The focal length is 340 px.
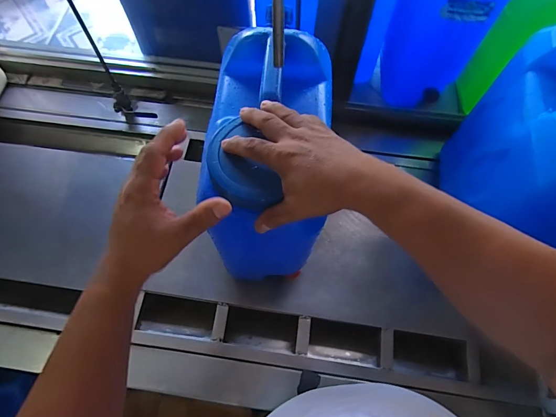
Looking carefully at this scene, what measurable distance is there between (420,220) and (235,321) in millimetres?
537

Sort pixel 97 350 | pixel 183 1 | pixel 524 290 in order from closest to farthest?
pixel 524 290 < pixel 97 350 < pixel 183 1

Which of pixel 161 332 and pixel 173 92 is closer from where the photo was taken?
pixel 161 332

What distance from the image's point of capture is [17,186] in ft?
2.897

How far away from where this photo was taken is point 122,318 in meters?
0.307

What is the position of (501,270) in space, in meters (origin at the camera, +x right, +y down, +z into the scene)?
(0.168, 0.046, 0.257)

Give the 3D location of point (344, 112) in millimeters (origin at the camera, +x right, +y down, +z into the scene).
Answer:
(188, -269, 961)

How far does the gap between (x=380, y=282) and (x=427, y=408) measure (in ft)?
1.321

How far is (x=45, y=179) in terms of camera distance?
34.91 inches

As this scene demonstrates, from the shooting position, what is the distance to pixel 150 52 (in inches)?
36.51

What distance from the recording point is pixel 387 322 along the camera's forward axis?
71.9 cm

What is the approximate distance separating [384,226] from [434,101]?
766 millimetres

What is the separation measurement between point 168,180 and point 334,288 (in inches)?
18.60

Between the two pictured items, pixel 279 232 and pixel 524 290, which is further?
pixel 279 232

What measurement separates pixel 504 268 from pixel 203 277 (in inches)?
24.07

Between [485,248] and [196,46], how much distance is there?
2.916 ft

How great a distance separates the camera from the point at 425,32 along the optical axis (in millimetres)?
789

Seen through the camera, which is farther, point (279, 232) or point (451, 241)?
point (279, 232)

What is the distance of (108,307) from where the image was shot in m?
0.292

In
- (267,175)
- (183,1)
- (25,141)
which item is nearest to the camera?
(267,175)

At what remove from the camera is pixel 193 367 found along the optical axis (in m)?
0.703

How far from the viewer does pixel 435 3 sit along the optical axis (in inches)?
28.19

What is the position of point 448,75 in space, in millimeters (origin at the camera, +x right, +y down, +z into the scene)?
(429, -335, 859)
